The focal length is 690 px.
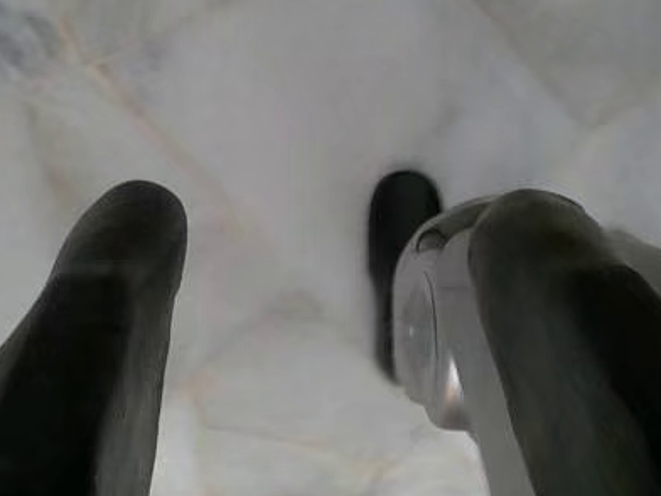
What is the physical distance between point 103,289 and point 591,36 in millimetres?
660

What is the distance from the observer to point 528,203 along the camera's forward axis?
0.099 metres

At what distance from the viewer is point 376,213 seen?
643 millimetres

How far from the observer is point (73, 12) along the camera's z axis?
0.606 metres

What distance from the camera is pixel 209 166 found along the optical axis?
24.79 inches

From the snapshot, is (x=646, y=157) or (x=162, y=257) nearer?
(x=162, y=257)

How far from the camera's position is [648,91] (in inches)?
25.73

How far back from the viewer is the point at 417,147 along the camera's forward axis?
2.101 ft

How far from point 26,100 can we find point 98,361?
0.626 metres

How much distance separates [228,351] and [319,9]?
13.01 inches

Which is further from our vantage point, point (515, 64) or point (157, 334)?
point (515, 64)

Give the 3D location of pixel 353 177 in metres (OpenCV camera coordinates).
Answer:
(0.019, -0.065, 0.639)

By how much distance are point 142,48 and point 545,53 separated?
0.372 meters

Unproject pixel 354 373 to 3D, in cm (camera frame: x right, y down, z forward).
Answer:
(2.1, 11.9, 66.4)

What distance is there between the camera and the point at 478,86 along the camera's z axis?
639 millimetres

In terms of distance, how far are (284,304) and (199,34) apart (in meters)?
0.263

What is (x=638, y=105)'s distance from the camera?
654mm

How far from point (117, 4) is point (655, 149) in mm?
518

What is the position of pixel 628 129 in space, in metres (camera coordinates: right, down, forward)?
(0.275, -0.111, 0.655)

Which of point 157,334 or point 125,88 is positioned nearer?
point 157,334

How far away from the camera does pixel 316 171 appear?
0.637 metres
